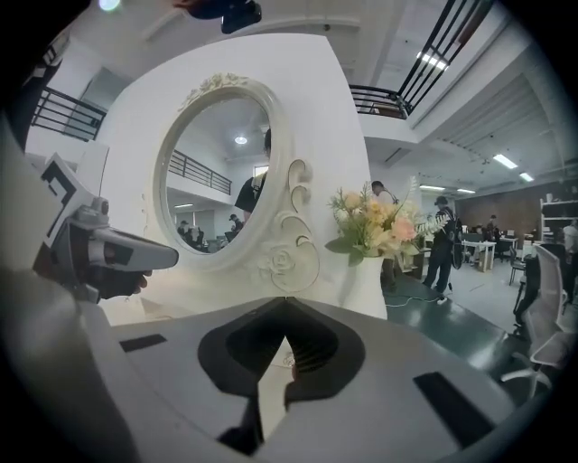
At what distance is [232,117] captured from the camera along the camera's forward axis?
13.62 inches

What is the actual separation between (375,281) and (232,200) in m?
0.38

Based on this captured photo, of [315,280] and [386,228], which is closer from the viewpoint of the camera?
[386,228]

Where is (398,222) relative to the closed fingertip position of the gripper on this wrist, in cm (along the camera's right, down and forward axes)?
(17.1, -6.2, 6.8)

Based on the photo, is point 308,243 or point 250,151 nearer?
point 308,243

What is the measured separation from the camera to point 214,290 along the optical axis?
33.2cm

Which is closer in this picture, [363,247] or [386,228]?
[386,228]

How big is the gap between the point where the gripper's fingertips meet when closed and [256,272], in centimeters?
23.0

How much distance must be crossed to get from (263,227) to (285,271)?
0.11 metres

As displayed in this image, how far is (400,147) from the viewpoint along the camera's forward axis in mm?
1783

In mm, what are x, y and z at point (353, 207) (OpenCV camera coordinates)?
(109, -37, 221)

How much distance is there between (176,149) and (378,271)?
0.74 meters

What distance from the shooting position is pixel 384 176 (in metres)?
2.70

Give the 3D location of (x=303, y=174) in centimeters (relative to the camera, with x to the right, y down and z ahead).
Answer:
(3.1, -12.4, 29.5)

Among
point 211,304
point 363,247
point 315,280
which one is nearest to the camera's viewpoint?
point 363,247

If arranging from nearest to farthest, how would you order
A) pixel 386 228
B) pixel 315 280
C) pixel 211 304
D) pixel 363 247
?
pixel 386 228 → pixel 363 247 → pixel 315 280 → pixel 211 304

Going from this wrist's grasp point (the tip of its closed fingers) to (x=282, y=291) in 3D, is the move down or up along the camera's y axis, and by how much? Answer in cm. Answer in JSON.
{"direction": "down", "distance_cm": 9.5}

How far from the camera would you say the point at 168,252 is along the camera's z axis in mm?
139

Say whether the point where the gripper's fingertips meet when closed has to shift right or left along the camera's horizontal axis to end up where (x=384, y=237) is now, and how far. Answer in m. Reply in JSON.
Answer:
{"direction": "right", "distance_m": 0.152}

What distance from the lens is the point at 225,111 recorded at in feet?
1.15

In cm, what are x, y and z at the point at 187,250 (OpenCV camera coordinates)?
(-31.7, 6.4, 36.0)

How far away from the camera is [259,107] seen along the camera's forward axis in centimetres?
32.1

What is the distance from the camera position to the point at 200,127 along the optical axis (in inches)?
14.80

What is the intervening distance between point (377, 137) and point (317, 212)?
2.22 metres

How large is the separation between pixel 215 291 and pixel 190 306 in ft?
0.44

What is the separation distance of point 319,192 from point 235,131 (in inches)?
12.48

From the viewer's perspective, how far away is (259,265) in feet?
1.03
